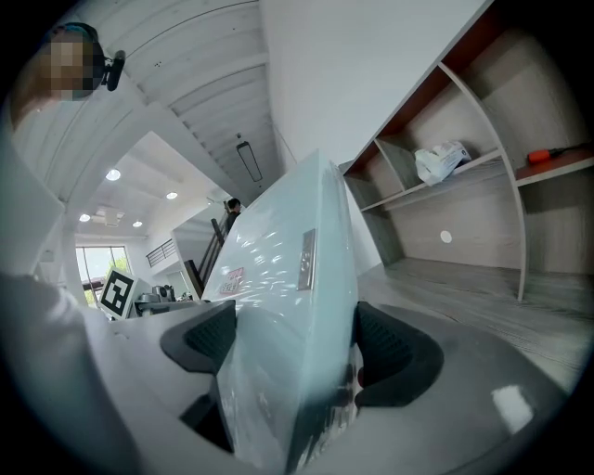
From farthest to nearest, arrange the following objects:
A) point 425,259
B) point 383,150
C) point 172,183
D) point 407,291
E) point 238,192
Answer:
point 172,183
point 238,192
point 425,259
point 407,291
point 383,150

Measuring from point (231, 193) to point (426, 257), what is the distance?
342.9cm

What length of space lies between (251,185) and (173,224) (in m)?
4.205

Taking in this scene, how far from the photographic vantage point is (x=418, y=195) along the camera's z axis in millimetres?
441

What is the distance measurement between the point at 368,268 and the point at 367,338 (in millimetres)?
1291

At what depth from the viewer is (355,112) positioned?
525 millimetres

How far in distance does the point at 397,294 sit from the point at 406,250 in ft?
1.045

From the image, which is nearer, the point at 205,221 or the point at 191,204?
the point at 205,221

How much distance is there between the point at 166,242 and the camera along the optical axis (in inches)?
189.05

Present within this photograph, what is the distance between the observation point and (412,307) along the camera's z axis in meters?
0.353

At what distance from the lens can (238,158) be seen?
2252 mm

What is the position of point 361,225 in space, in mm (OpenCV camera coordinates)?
(481, -75, 998)

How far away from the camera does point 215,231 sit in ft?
13.646

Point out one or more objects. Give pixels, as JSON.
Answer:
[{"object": "package", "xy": [288, 315]}]

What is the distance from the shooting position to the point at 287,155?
194.4cm

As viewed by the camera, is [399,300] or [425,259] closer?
[399,300]

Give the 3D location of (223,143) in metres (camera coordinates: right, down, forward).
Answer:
(-1.134, -1.417, 1.773)

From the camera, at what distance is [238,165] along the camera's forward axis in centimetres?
245.0
